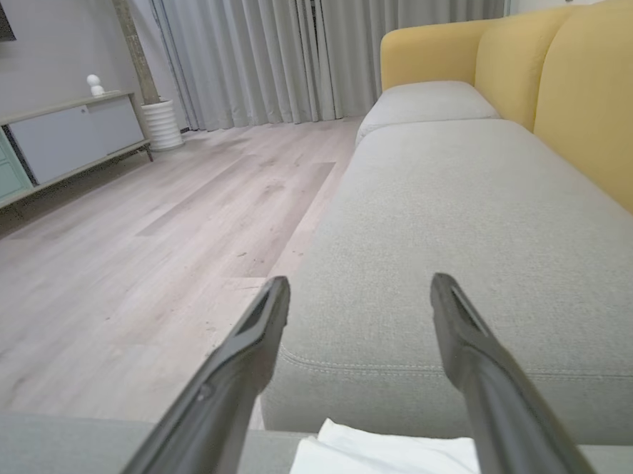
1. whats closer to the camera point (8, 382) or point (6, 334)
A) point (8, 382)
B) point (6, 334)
A)
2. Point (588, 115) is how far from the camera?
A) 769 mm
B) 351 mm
A)
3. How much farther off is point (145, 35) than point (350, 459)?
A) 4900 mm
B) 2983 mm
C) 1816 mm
B)
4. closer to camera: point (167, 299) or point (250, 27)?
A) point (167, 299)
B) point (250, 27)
A)
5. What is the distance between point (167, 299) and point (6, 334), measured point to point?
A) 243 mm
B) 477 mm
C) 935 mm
B)
